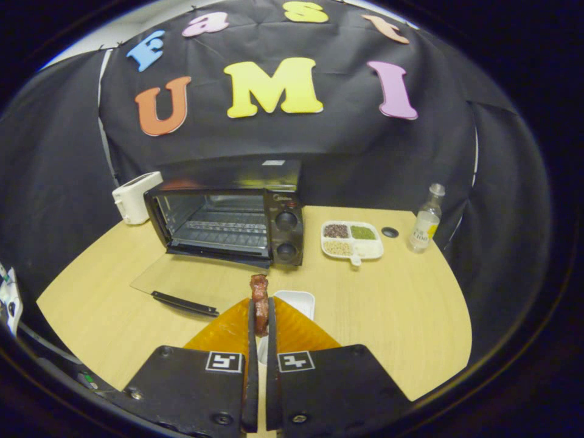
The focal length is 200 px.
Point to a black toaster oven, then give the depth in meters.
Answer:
(233, 221), 0.497 meters

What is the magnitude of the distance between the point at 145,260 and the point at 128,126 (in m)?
0.792

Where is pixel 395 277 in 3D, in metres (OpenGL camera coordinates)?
(0.231, -0.140, -0.365)

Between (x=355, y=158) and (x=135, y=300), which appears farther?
(x=355, y=158)

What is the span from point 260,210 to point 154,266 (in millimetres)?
343

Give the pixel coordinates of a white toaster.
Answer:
(135,196)

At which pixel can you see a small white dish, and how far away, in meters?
(297, 301), 0.295 meters

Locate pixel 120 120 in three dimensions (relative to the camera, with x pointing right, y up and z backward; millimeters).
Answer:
(-835, 601, -560)

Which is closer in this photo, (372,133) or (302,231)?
(302,231)

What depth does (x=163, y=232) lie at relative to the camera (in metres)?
0.381

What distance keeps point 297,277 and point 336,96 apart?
2.196ft

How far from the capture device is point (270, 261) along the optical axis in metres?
0.390

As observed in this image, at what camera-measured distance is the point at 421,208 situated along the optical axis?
403mm

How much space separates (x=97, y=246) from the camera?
0.424 metres

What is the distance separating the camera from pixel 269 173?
15.49 inches

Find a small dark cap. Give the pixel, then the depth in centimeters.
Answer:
(389, 232), 51.8 centimeters

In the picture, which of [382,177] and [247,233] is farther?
[382,177]

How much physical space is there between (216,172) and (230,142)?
0.308m

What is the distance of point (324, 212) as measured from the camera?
64.4cm

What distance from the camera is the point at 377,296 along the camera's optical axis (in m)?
0.324

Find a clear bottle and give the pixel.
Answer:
[426,221]

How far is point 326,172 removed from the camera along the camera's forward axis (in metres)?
0.696
